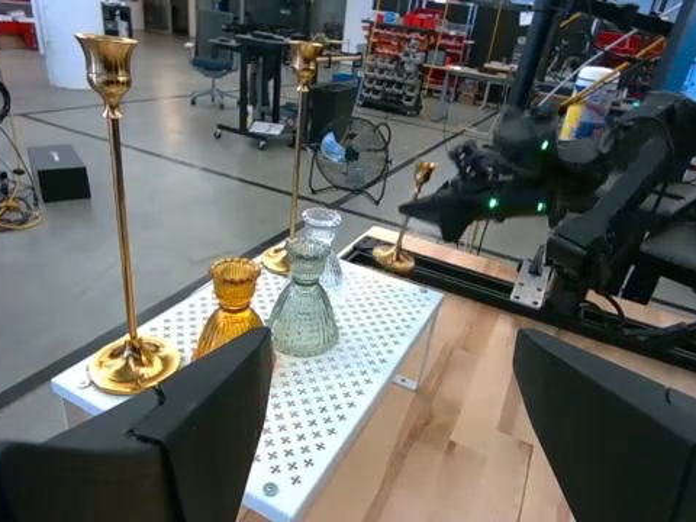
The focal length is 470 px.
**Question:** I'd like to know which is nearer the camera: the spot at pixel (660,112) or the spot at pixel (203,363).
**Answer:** the spot at pixel (203,363)

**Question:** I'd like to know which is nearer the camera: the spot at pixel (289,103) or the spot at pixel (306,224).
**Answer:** the spot at pixel (306,224)

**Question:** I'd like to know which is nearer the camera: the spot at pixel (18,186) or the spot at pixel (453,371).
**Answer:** the spot at pixel (453,371)

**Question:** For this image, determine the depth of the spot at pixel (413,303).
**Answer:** 52.3 cm

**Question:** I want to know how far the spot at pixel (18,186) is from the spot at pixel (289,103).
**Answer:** 262.3 cm

